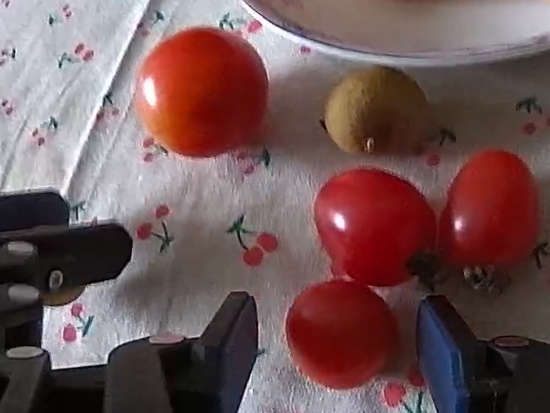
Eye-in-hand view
Q: Going by the photo, to move the large tomato located at (375, 221) to where the small red tomato located at (202, 87) is, would you go right or left?
1) left
2) right
A: 1) left
Q: Does the small red tomato located at (202, 87) stay within the width that fits between gripper fingers opened to 2.1 cm?
1) No
2) Yes
A: 1) No
Q: Picture-wise, does getting the small red tomato located at (202, 87) to the large tomato located at (375, 221) require moving it down or up?
1) up
2) down
A: 2) down
Q: Based on the image, is the large tomato located at (375, 221) more than 1.9 cm across?
1) Yes
2) No
A: 1) Yes
